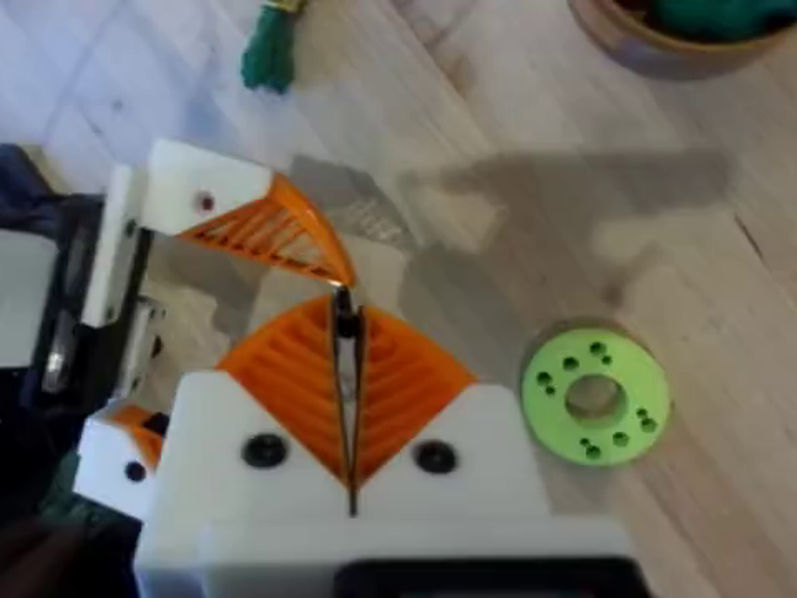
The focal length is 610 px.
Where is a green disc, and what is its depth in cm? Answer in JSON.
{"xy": [590, 356], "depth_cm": 38.7}
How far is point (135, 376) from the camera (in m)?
0.314
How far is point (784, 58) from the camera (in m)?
0.353
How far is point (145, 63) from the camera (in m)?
0.439
